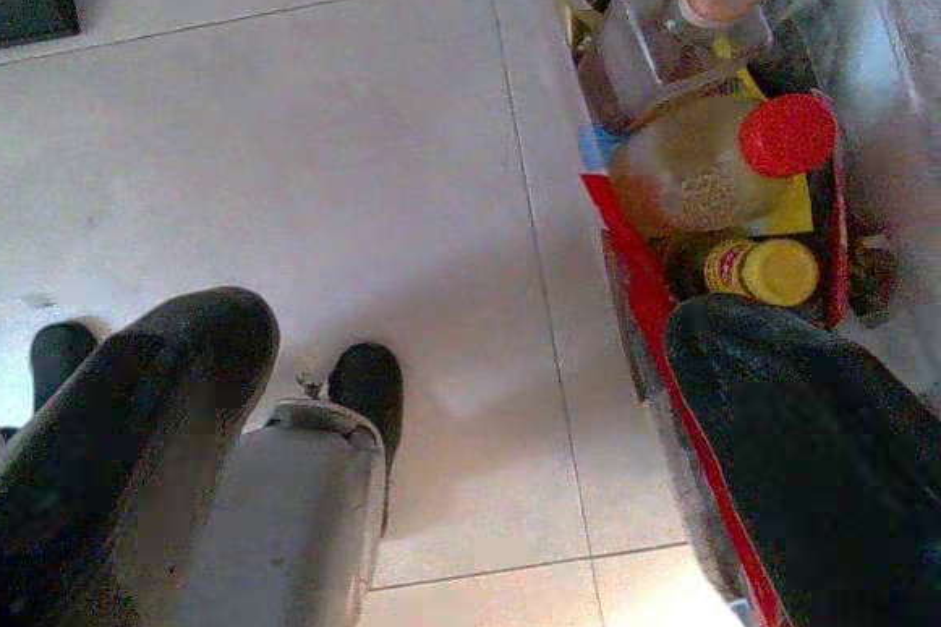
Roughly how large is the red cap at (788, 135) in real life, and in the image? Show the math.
True size ≈ 3.8 cm
Endpoints: (778, 97), (798, 172)
Size in the image = √((798 - 778)² + (172 - 97)²) = 78 px
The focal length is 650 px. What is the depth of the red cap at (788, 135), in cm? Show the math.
Distance from the camera = focal length × true size / size in the image = 650 × 3.8 / 78 = 31.7 cm
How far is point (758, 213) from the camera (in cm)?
35.7
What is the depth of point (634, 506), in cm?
63.1
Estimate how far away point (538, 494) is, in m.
0.636
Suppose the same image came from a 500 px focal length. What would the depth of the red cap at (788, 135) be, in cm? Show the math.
Distance from the camera = focal length × true size / size in the image = 500 × 3.8 / 78 = 24.4 cm
